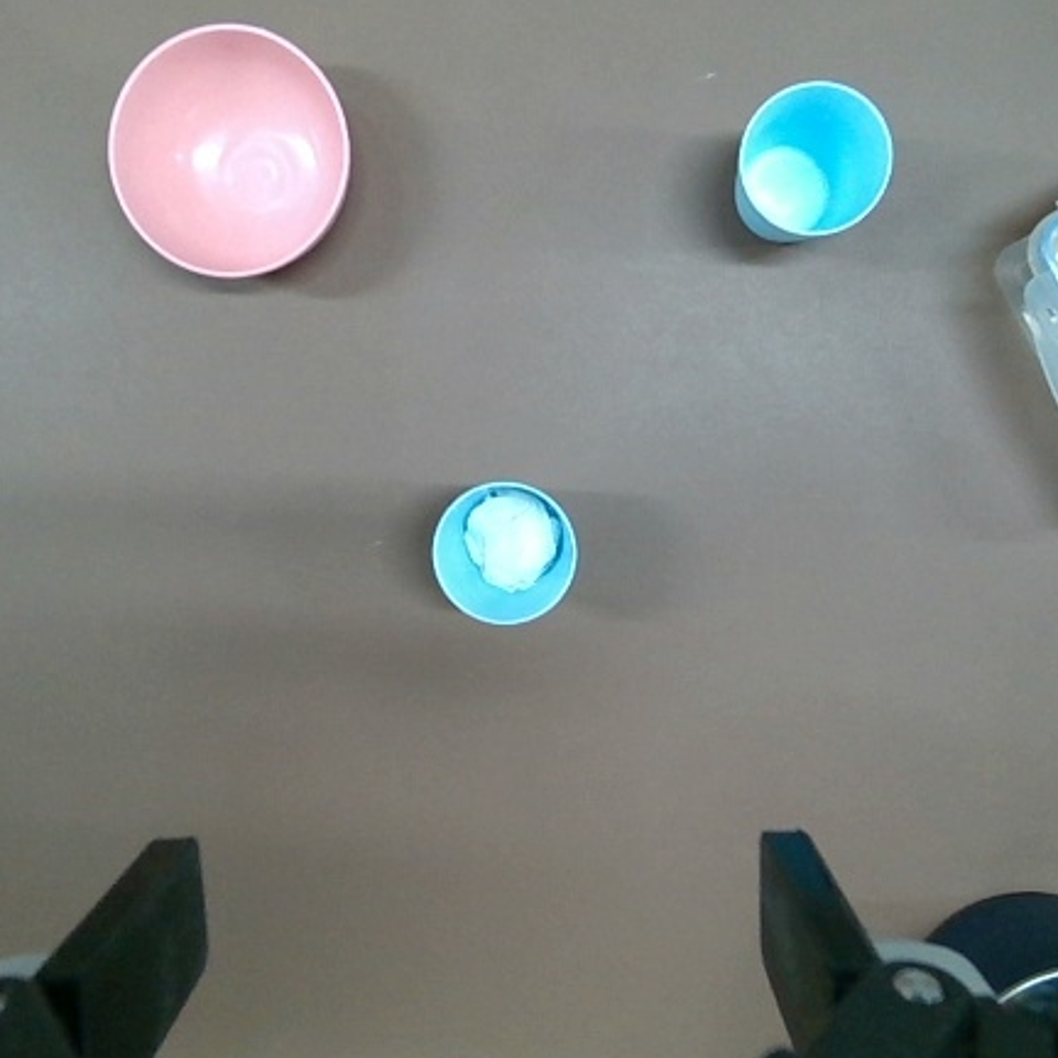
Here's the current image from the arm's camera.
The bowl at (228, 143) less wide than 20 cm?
Yep.

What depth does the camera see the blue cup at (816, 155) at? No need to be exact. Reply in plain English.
I'd estimate 54 cm.

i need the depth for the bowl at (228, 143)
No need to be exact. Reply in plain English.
Looks like 55 cm.

